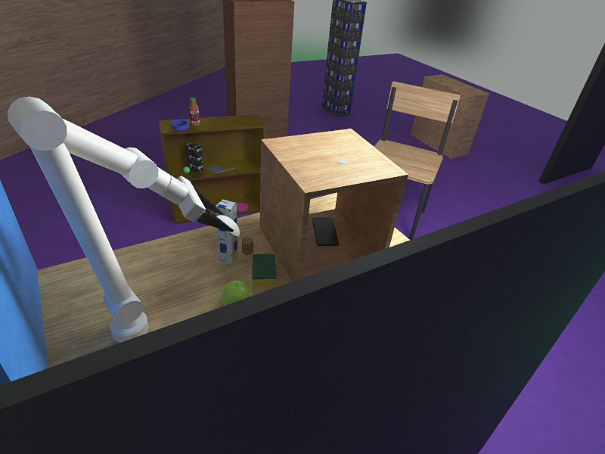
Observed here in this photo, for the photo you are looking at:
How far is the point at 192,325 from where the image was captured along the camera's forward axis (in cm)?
34.4

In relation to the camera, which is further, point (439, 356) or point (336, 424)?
point (439, 356)

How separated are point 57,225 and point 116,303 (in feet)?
6.397

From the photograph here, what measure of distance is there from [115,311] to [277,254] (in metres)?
0.509

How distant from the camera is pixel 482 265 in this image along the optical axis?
0.552 meters

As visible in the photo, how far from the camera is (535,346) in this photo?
0.971 m

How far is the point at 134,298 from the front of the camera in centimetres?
95.7

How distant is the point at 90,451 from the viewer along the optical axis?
348 millimetres

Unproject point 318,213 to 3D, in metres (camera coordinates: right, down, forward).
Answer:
(0.058, -0.050, 1.484)

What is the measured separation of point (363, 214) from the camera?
1337 mm

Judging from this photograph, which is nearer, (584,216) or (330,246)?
(584,216)

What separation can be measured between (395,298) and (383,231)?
78.6 centimetres

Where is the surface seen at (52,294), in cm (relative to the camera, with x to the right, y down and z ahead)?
(-67.1, 18.2, 110.8)

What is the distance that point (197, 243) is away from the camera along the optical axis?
1.324 m

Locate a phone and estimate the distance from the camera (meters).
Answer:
(325, 231), 1.383 meters

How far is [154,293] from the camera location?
3.740 feet

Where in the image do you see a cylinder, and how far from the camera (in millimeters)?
(247,246), 1273 millimeters

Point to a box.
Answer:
[226,237]

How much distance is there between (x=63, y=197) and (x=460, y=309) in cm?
69.3

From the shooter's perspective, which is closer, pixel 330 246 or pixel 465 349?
pixel 465 349

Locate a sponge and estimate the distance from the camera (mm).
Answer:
(263, 270), 1192 mm
